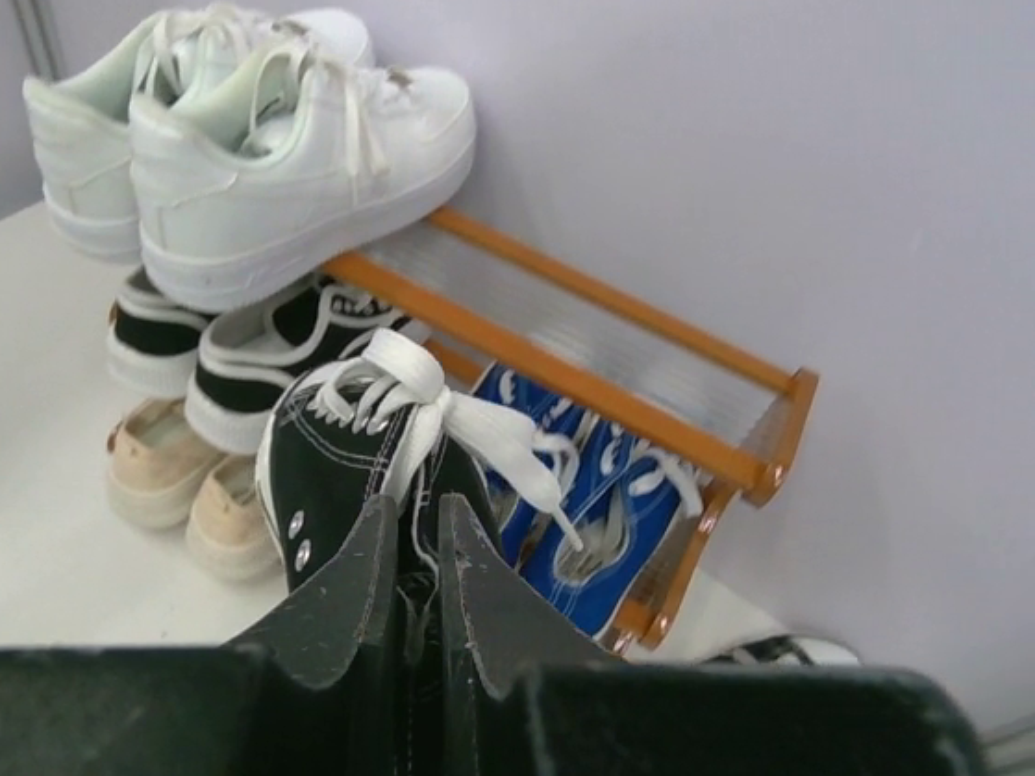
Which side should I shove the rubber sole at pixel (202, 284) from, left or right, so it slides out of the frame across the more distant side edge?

left

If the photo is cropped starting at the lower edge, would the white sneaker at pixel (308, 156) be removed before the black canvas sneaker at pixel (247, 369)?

no

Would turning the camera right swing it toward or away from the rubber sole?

away from

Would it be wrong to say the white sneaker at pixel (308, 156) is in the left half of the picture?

no

